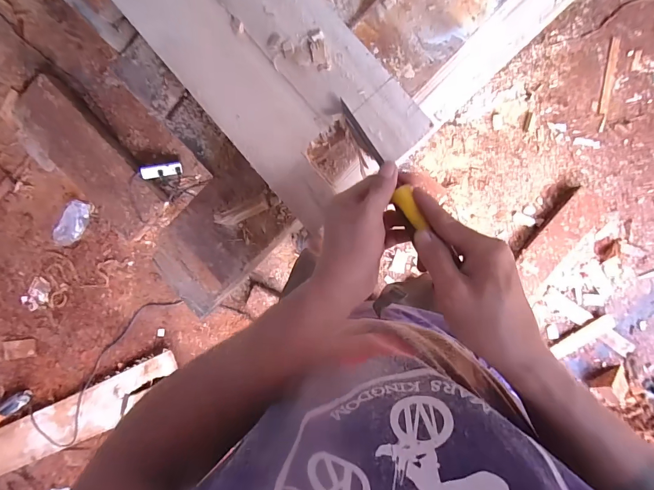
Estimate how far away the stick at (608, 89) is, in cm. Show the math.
Edges: (617, 36), (599, 132)
True span ≈ 33.0 cm
Span in pixels = sqrt((617 - 599)^2 + (132 - 36)^2) = 98 px
Focal length ≈ 340 px
Distance from the camera = focal length * true span / span in pixels = 340 * 33.0 / 98 = 114.5 cm
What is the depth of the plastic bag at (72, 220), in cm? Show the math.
Edges: (84, 202), (60, 246)
True span ≈ 20.7 cm
Span in pixels = sqrt((84 - 60)^2 + (246 - 202)^2) = 50 px
Distance from the camera = focal length * true span / span in pixels = 340 * 20.7 / 50 = 140.8 cm
